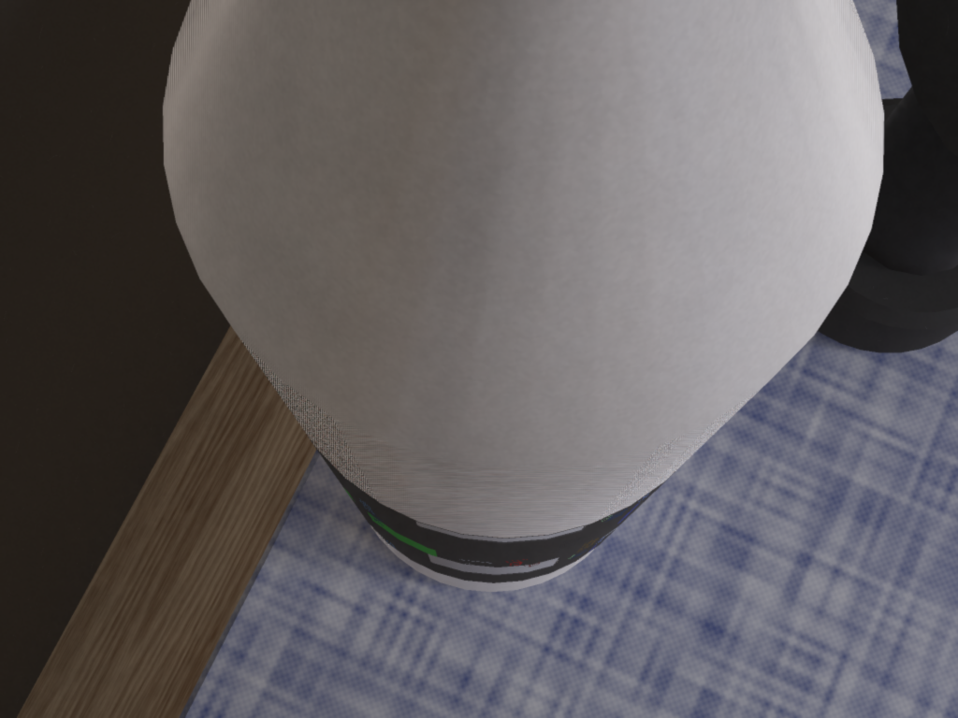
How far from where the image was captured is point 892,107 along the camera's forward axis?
36.5 cm

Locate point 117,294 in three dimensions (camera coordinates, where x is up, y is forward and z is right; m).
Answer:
(0.040, 0.768, -0.228)

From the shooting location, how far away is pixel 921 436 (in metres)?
0.376

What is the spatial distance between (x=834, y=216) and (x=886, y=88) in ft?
0.975

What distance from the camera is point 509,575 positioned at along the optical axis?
0.986 ft

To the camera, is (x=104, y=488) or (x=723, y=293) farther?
(x=104, y=488)

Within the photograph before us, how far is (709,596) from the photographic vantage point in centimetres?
36.3

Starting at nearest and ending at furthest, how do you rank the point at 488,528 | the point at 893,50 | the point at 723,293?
the point at 723,293, the point at 488,528, the point at 893,50

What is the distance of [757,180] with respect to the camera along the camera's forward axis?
0.385 ft

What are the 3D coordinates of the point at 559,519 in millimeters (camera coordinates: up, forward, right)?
(-25, 192, 13)

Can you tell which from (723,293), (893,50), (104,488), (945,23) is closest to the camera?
(723,293)

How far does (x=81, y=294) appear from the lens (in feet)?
2.360

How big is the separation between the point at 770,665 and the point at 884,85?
19.3cm

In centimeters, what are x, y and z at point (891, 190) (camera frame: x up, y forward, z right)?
(4.5, 32.1, 10.9)

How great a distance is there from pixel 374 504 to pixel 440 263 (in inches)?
4.54

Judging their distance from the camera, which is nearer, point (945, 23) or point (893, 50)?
point (945, 23)

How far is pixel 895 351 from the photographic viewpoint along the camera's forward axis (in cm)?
37.7

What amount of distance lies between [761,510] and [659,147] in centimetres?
27.9

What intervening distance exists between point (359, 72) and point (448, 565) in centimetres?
19.7

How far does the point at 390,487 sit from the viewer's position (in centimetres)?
18.3

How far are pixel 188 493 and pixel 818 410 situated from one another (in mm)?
696

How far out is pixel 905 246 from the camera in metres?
0.336

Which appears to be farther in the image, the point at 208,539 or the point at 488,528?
the point at 208,539
